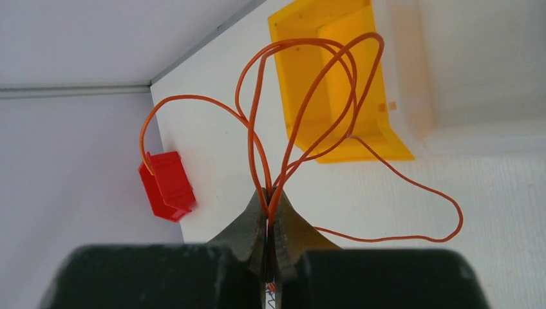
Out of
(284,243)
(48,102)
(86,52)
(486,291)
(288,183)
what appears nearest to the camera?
(284,243)

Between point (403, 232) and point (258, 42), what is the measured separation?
34.1 centimetres

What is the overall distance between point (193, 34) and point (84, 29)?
18.0 centimetres

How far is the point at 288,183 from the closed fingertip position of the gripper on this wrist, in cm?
30.5

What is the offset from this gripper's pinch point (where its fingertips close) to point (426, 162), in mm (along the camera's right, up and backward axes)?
(167, 8, -141)

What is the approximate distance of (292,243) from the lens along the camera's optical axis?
72 millimetres

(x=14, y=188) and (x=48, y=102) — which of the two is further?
(x=48, y=102)

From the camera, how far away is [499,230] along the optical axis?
25.4cm

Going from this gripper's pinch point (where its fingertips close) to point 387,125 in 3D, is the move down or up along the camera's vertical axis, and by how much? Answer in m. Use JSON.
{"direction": "up", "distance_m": 0.041}

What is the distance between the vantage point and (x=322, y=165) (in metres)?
0.392

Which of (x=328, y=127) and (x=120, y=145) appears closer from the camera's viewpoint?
(x=328, y=127)

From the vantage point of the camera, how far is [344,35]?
323mm

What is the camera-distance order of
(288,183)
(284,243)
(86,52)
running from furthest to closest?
1. (86,52)
2. (288,183)
3. (284,243)

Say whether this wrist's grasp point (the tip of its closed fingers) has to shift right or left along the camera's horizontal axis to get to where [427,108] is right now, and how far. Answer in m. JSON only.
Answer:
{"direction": "right", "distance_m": 0.161}

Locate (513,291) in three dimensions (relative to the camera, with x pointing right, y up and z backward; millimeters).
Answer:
(228, -130, -255)

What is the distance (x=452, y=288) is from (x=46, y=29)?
58.6 cm

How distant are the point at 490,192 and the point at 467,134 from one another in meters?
0.058

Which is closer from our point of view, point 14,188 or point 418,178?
point 418,178

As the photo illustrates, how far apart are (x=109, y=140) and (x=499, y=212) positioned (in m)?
0.880

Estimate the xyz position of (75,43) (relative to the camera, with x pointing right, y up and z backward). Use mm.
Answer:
(-347, 196, -494)

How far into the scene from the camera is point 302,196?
432mm

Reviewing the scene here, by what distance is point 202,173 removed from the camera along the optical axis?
2.161ft

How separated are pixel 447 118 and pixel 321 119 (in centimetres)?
13.6

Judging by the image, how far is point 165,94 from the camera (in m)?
0.723

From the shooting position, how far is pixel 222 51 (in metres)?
0.511

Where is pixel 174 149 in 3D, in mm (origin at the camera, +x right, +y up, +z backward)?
(-261, 11, -753)

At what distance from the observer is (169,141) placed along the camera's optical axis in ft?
2.501
